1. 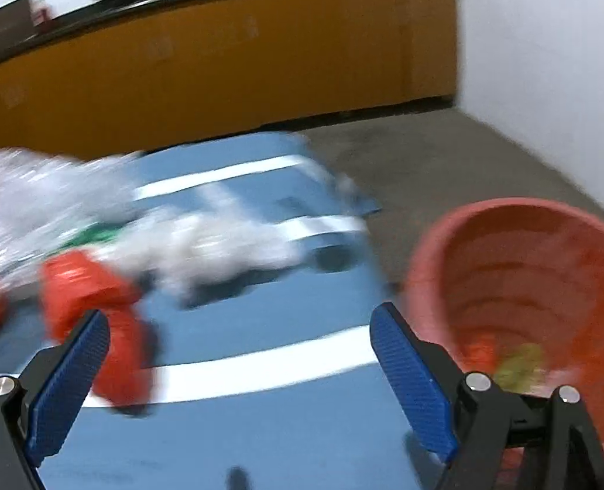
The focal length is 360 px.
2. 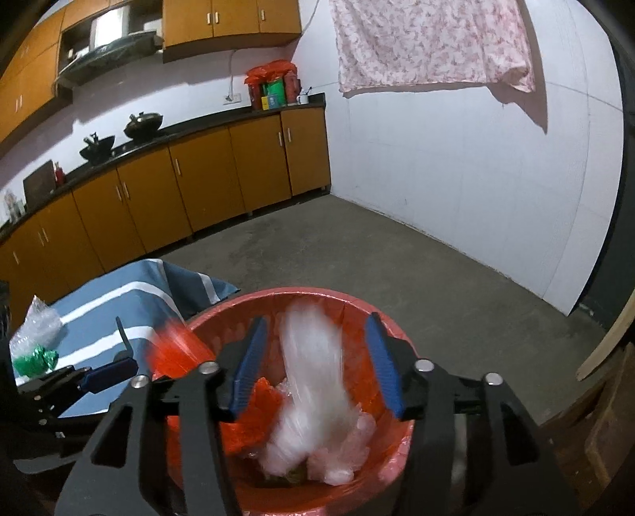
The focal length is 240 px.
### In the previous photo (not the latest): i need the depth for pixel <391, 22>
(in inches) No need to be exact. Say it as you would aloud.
fifty-eight inches

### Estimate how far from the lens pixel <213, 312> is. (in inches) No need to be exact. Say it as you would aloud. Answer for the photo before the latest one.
ten inches

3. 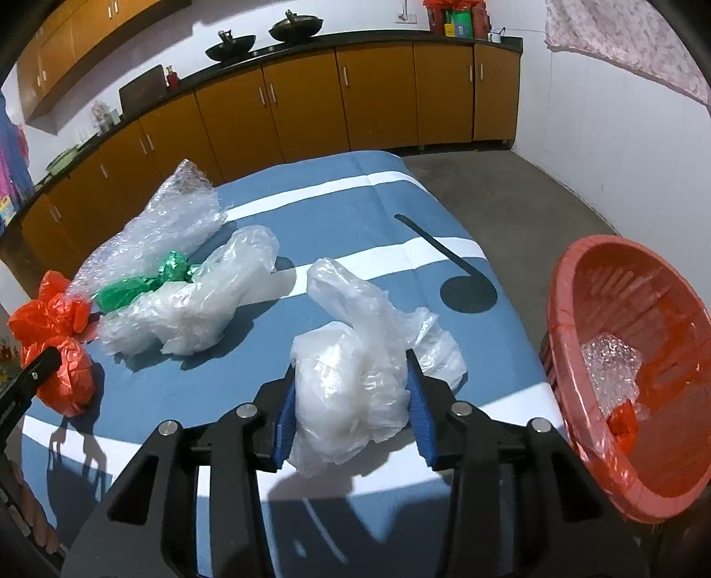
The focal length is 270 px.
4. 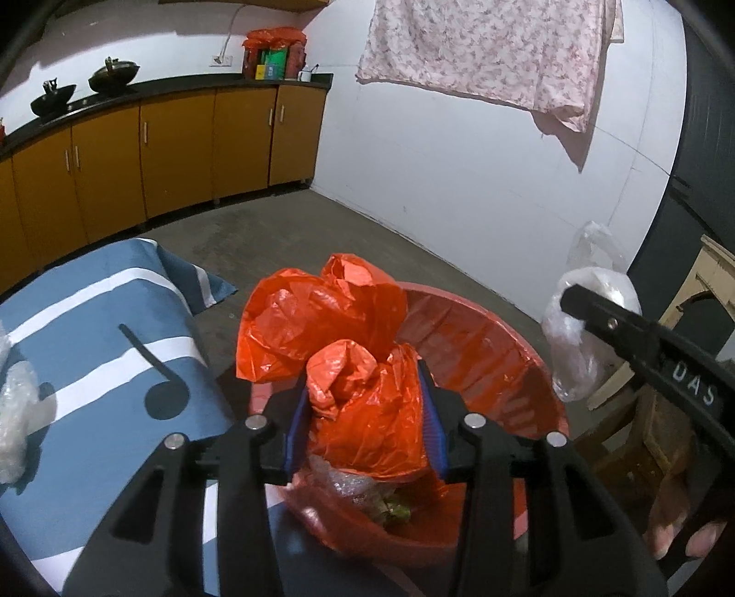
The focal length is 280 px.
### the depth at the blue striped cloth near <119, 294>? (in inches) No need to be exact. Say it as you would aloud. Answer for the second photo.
thirteen inches

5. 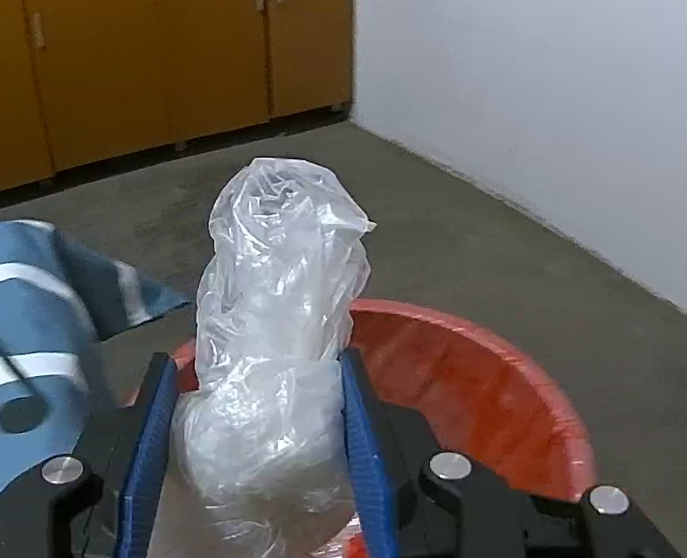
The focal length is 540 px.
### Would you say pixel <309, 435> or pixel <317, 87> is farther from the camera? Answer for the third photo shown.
pixel <317, 87>

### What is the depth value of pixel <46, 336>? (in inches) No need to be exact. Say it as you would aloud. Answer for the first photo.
nine inches

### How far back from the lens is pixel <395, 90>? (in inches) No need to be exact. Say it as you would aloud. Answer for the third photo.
forty-seven inches

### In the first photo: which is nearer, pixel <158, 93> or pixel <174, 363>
pixel <174, 363>

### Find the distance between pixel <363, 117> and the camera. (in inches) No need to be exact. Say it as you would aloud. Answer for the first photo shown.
seventy-two inches

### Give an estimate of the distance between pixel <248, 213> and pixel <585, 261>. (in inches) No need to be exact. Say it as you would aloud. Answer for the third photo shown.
fourteen inches

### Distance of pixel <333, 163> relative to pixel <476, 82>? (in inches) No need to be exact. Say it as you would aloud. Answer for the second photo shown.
fifty-one inches

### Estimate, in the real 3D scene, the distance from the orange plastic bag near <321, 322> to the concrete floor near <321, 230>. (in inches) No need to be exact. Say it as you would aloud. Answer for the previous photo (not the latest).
fifty-six inches

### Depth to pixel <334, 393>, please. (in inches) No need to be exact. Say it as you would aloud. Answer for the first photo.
eight inches

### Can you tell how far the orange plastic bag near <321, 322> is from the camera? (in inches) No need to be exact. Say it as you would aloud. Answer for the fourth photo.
four inches

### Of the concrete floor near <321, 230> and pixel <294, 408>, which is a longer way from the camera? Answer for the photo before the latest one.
the concrete floor near <321, 230>

